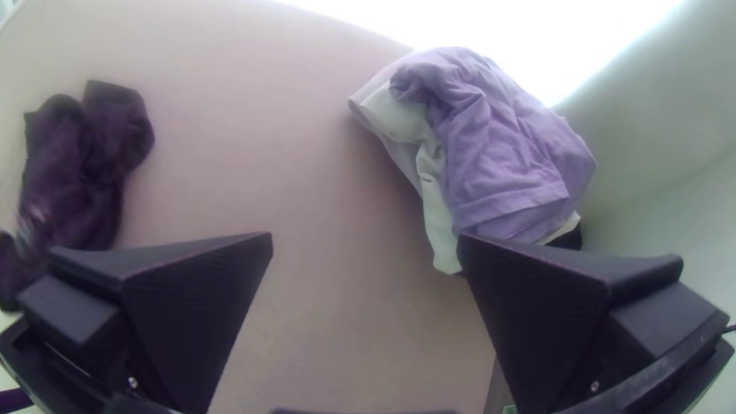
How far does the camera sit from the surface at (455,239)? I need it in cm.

30.5 centimetres

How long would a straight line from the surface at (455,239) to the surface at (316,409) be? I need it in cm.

24.7 centimetres

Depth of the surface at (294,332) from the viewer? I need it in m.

0.305 metres

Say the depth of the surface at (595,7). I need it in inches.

16.8 inches

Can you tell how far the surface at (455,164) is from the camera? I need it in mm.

274 millimetres

